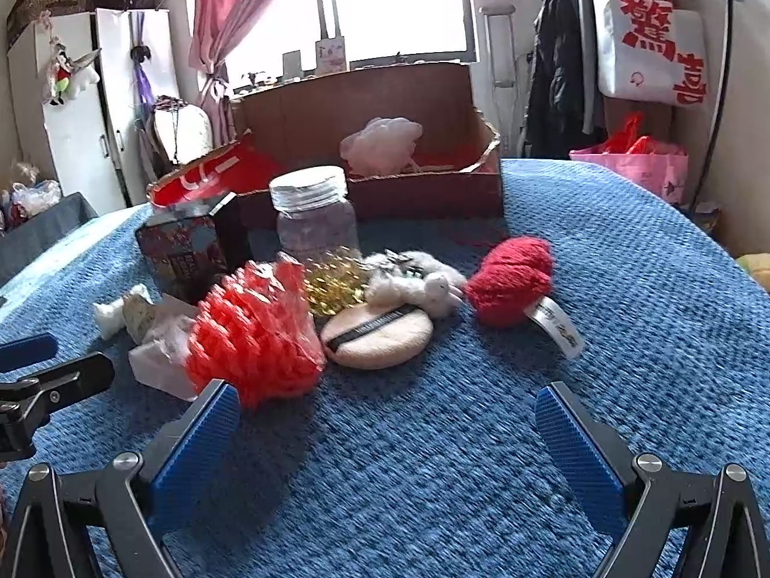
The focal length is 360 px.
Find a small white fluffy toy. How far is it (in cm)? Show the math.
Position in the image: (415, 279)
Edge pixels: (371, 273), (462, 292)
Size in pixels = √((462 - 371)² + (292 - 273)²) = 93 px
Physical size ≈ 5.1 cm
Depth = focal length · physical size / size in pixels = 360 · 5.1 / 93 = 19.7 cm
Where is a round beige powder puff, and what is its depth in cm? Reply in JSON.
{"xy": [363, 337], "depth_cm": 16.8}
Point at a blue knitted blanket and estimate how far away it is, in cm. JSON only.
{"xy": [395, 516], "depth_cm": 10.1}
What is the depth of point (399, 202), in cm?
29.2
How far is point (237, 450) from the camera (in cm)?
12.8
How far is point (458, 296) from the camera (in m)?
0.195
